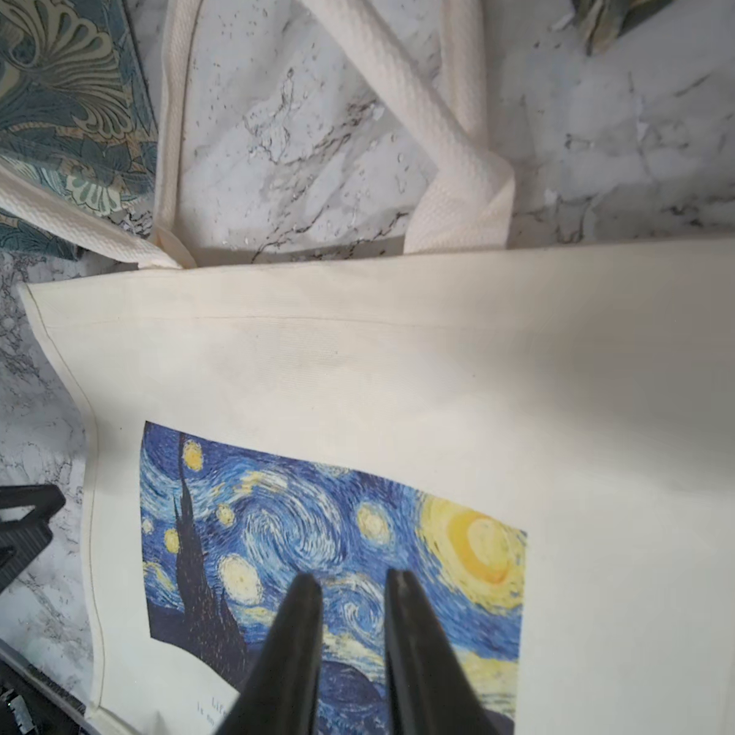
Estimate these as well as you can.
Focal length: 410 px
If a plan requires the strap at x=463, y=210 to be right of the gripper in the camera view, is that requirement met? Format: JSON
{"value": "yes"}

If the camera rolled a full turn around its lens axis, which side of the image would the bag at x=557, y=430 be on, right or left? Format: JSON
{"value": "right"}

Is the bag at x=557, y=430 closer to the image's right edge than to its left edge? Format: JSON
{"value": "yes"}

